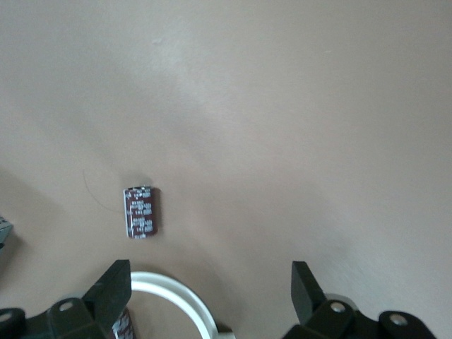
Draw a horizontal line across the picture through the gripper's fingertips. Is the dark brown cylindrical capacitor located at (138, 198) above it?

yes

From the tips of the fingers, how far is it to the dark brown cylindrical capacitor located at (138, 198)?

123 mm

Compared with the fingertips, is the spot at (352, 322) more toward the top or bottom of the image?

bottom

